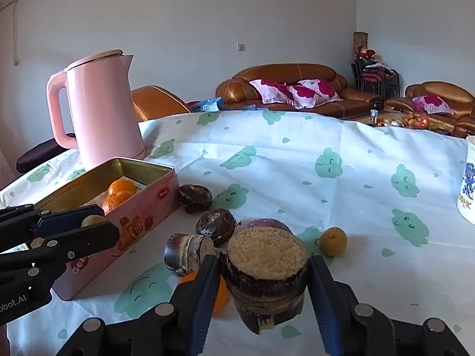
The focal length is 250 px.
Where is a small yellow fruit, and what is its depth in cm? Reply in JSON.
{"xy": [333, 241], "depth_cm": 21.2}
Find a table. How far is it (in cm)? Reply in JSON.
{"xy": [382, 201], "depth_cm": 29.0}
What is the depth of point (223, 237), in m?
0.232
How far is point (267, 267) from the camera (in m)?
0.102
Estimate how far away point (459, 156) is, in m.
0.310
